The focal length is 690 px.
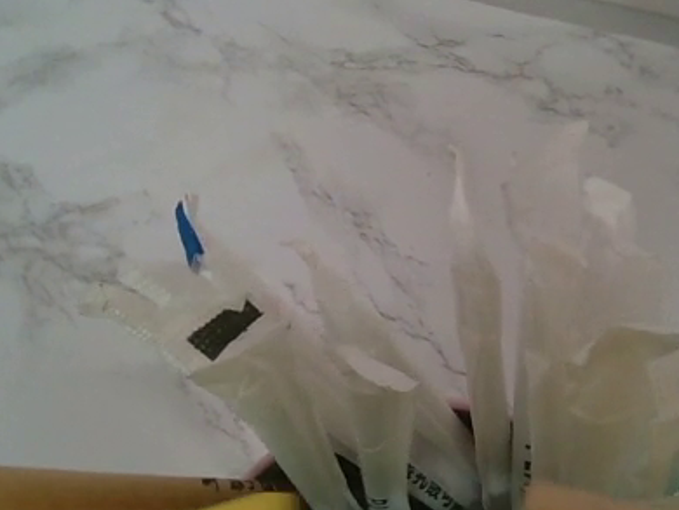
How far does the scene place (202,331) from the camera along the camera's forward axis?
97mm

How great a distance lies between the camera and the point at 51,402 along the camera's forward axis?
0.336 m

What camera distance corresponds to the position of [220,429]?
31.5cm

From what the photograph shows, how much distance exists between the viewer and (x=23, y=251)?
1.216 feet

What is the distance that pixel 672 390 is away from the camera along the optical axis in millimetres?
73

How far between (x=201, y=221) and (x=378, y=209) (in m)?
0.090

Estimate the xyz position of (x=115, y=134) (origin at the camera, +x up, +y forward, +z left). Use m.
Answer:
(0.065, 0.387, 0.120)

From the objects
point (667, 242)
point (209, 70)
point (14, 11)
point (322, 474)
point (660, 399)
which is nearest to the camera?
point (660, 399)

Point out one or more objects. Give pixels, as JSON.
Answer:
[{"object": "white packets", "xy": [483, 350]}]

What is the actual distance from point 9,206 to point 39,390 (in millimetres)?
105

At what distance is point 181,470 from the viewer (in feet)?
1.022

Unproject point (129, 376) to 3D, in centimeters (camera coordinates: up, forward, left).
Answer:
(-5.7, 33.3, 9.7)

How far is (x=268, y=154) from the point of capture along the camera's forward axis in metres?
0.364

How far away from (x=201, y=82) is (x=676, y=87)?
252mm

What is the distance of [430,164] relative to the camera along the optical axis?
1.125 ft

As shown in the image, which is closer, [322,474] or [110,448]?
[322,474]

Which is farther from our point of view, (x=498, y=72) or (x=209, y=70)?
(x=209, y=70)
